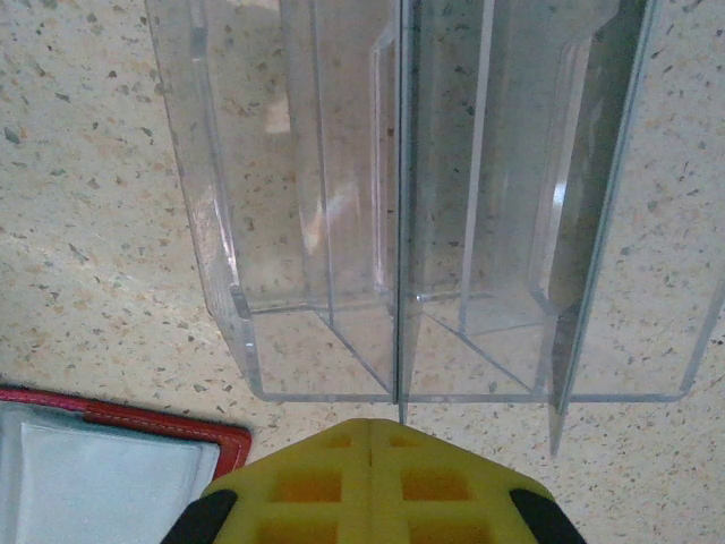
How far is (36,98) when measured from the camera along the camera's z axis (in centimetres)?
11.1

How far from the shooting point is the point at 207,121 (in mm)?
119

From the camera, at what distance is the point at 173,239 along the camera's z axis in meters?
0.132

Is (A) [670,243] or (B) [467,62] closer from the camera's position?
(B) [467,62]

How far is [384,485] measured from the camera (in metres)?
0.064

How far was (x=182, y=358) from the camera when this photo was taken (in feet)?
0.494

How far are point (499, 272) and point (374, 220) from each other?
44 millimetres

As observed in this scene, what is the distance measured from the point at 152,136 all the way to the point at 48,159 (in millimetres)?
28

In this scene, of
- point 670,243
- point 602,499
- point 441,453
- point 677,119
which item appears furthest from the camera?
point 602,499

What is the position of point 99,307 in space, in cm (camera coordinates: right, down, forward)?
(-8.3, 1.0, 13.8)

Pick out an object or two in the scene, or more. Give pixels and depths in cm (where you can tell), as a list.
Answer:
- credit card (399,227): 13.6 cm
- clear plastic box (228,285)

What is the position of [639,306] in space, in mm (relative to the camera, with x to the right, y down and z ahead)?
(106, 12, 170)

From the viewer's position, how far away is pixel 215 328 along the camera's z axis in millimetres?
147

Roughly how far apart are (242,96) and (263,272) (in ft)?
0.171

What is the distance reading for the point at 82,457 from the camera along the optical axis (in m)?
0.151

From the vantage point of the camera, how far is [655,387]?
19.0cm

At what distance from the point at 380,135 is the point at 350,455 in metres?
0.089

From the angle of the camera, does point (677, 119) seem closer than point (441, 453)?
No
